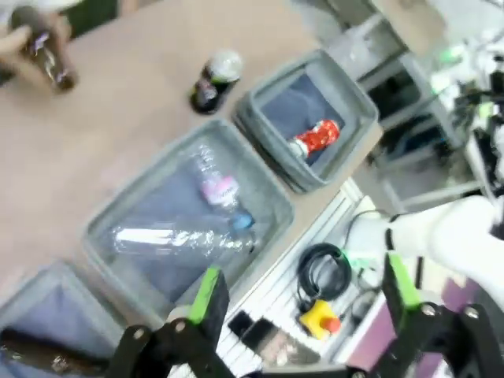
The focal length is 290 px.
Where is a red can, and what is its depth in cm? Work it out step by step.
Position in the image: (324, 134)
Edges: (310, 130), (322, 149)
Size in the image = sqrt((322 - 310)^2 + (149 - 130)^2) = 22 px
Real size ≈ 4.5 cm
Depth = focal length * real size / size in the image = 290 * 4.5 / 22 = 59.3 cm
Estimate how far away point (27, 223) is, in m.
0.354
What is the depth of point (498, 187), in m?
1.377
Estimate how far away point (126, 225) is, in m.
0.424
